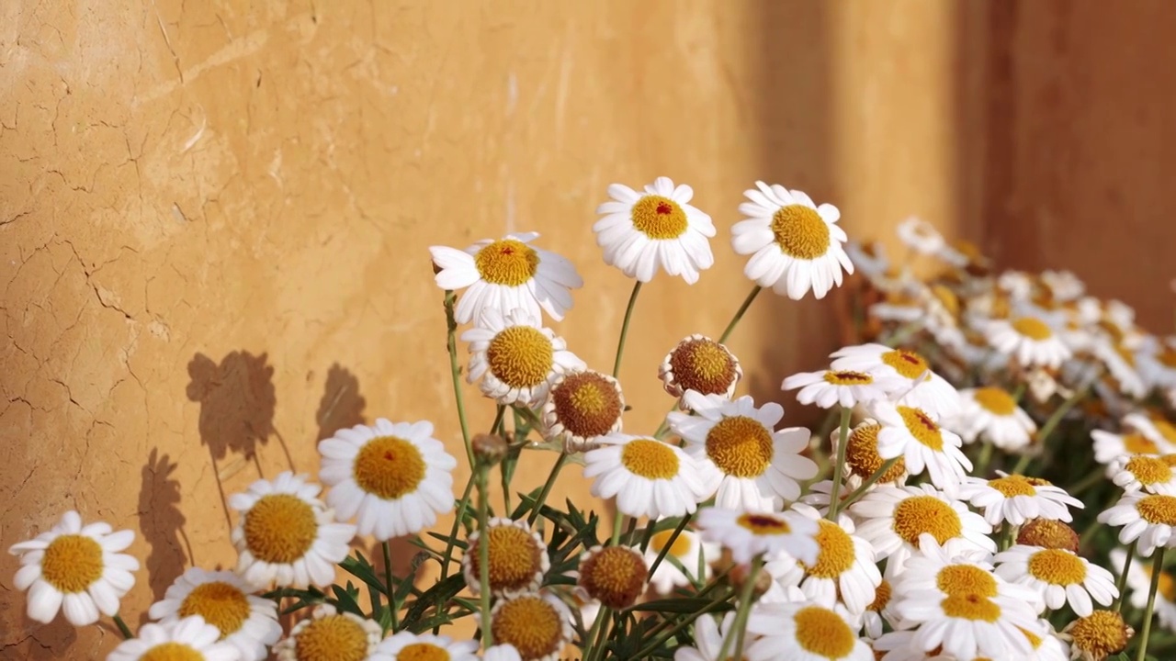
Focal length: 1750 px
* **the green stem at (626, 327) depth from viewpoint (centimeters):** 43
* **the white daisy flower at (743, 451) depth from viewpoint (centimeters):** 40
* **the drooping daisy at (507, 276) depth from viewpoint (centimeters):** 43
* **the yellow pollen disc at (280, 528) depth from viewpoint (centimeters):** 37
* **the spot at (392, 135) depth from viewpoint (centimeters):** 50
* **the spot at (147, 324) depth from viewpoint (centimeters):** 43
